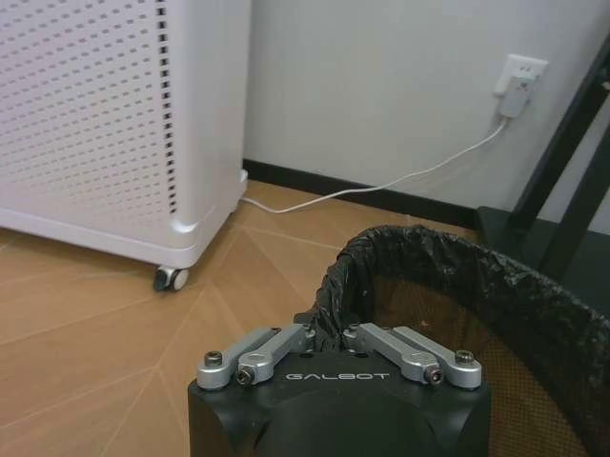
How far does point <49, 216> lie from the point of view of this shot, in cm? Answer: approximately 64.2 centimetres
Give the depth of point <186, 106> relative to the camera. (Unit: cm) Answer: approximately 50.8 centimetres
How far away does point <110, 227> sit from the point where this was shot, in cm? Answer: approximately 62.7 centimetres
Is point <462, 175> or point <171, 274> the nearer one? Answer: point <171, 274>
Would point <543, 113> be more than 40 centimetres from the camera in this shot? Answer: yes
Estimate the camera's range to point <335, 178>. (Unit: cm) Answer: approximately 103.6 centimetres
